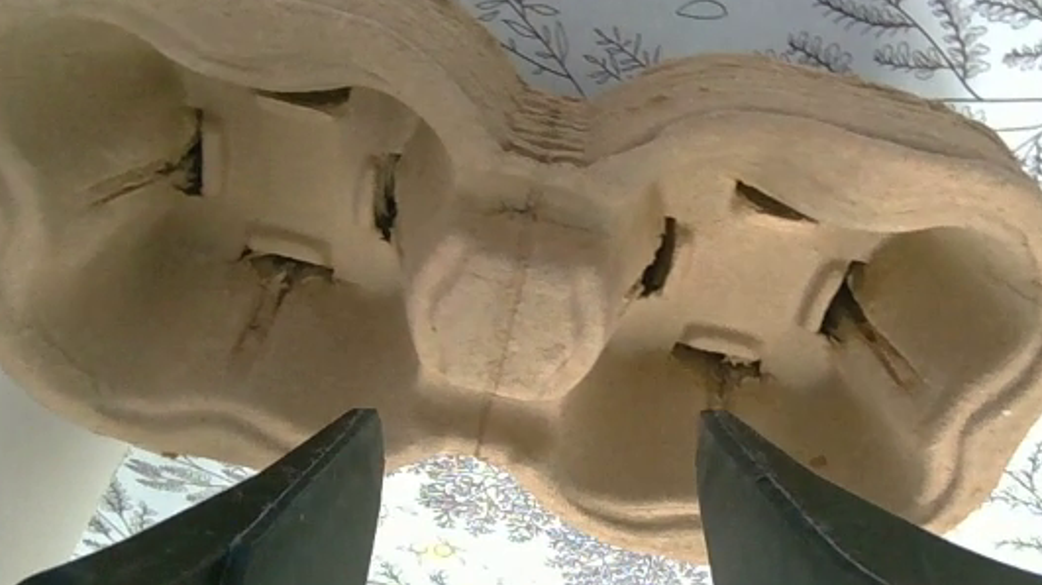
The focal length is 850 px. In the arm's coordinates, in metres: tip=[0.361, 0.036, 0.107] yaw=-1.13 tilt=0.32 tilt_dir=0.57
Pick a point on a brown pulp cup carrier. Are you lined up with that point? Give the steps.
Brown pulp cup carrier: pixel (293, 226)
Spot straight below the gripper: (547, 362)
Gap right in the image ≈ -0.060 m
Gap up in the image ≈ 0.008 m
Image right, in the arm's axes = (cos(yaw), sin(yaw)) = (cos(-1.13), sin(-1.13)) = (0.427, -0.904)
Image up, in the arm's axes = (-sin(yaw), cos(yaw)) = (0.904, 0.427)
Move = gap right × image right + gap up × image up = -0.060 × (0.427, -0.904) + 0.008 × (0.904, 0.427) = (-0.018, 0.058) m
New position = tip + move = (0.361, 0.036) + (-0.018, 0.058) = (0.343, 0.094) m
Length of the move = √((-0.018)² + 0.058²) = 0.061 m
Lined up (within 0.02 m)? 0.061 ≥ 0.02, so no
